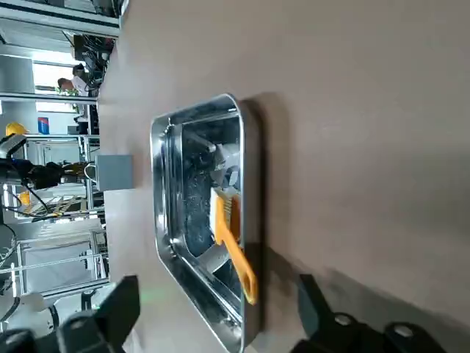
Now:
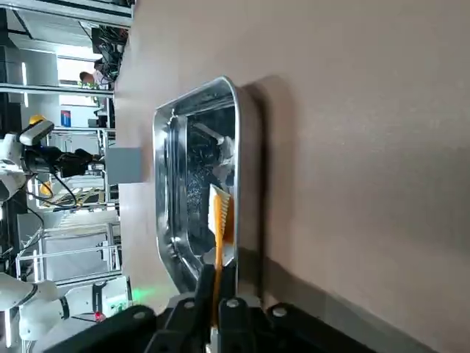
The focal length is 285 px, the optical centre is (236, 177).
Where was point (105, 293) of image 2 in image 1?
[94, 301]
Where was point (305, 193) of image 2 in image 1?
[300, 192]
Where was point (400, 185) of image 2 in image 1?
[376, 182]
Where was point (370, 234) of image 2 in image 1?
[355, 222]
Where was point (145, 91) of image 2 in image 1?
[136, 100]
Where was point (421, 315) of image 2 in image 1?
[394, 279]
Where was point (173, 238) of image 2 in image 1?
[172, 240]
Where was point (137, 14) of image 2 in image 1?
[126, 25]
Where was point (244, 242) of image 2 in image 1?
[248, 235]
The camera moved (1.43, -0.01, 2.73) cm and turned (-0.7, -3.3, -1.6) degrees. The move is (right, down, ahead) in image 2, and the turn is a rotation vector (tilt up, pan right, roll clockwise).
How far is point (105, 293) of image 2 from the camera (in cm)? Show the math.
In image 1: (94, 301)
Lens distortion: small
With the camera's turn undone = (94, 301) rotated by (0.7, 3.3, 1.6) degrees = (111, 290)
Disparity in x = 111 − 105 = 6 px, too small to triangulate
Estimated depth ≈ 119.9 cm
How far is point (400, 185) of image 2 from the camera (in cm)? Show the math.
In image 1: (376, 182)
Lens distortion: small
With the camera's turn undone = (376, 182) rotated by (0.7, 3.3, 1.6) degrees = (397, 183)
Disparity in x = 397 − 400 = -3 px, too small to triangulate
Estimated depth ≈ 9.6 cm
